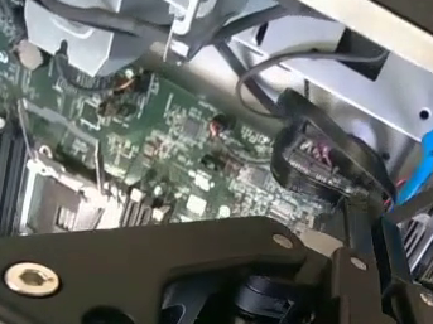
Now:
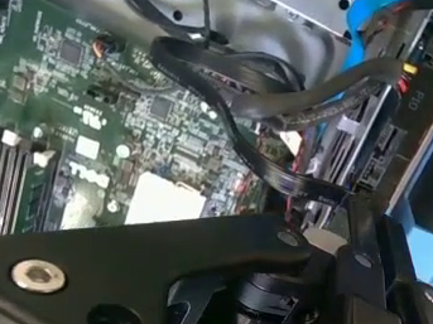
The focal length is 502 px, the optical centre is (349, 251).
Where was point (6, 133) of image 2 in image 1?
[134, 190]
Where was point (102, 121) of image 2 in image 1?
[211, 184]
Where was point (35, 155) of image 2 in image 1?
[154, 211]
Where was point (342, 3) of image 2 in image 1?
[423, 113]
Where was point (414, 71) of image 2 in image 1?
out of view
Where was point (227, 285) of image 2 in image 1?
on the gripper
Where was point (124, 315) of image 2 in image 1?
on the gripper
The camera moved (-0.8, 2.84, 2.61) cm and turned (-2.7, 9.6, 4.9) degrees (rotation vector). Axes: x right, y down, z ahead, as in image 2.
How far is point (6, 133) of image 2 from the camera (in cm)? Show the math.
In image 1: (134, 190)
Lens distortion: too large to triangulate
Depth by eye ≈ 30.4 cm
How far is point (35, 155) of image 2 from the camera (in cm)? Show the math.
In image 1: (154, 211)
Lens distortion: small
With the camera's turn undone = (154, 211) rotated by (2.7, -9.6, -4.9) degrees = (44, 205)
Shift in y = 205 - 155 = 50 px
Pixels from centre = 205 - 251 = -46 px
Depth = (focal length · move down - pixels from centre · move ahead) / shift = (502 · 2.84 - (-46) · 2.61) / 50 = (1425.68 - (-120.06)) / 50 = 1545.74 / 50 = 30.9 cm
